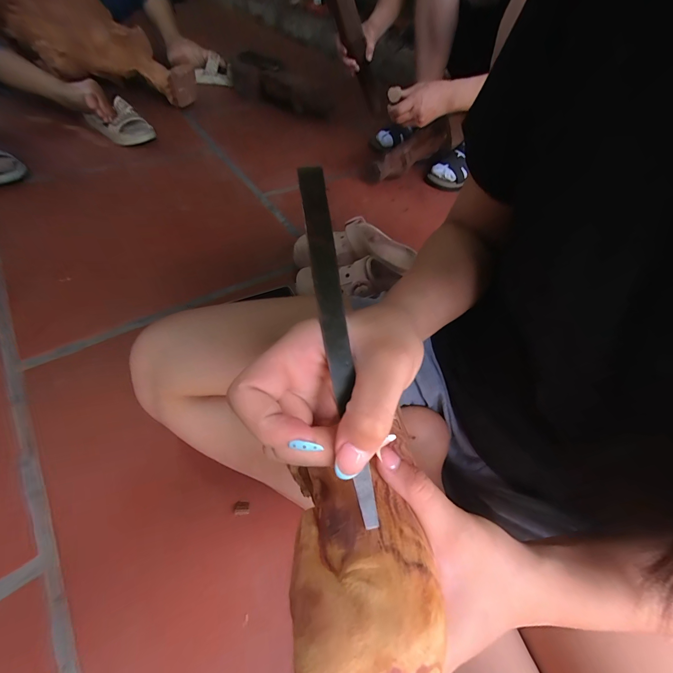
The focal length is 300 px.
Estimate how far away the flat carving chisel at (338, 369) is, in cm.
15.9
